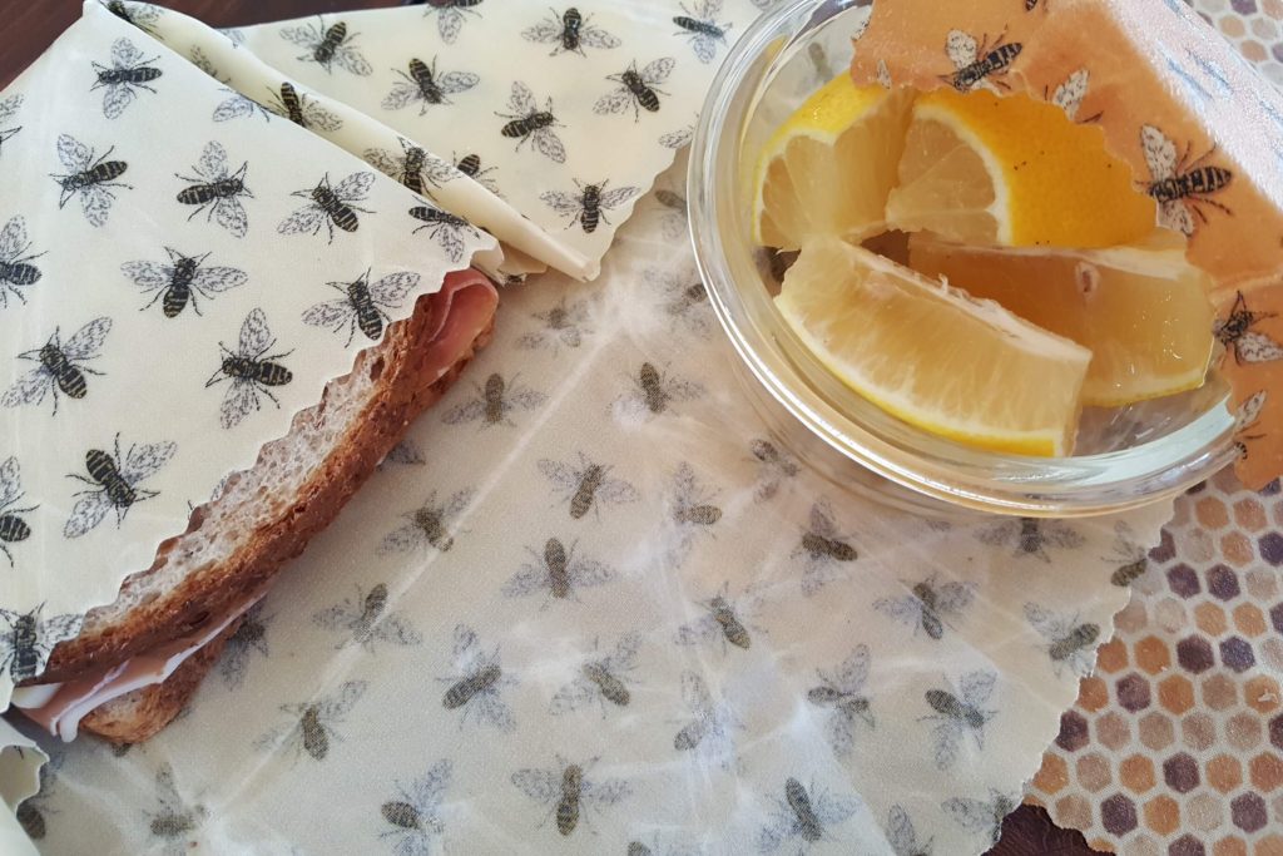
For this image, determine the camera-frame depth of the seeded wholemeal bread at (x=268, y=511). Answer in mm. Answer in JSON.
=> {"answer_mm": 275}
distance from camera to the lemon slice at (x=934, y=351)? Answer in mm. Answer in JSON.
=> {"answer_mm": 260}
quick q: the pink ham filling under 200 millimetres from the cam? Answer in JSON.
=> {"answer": false}
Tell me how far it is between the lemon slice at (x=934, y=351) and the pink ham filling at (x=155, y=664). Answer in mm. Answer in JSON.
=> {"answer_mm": 162}
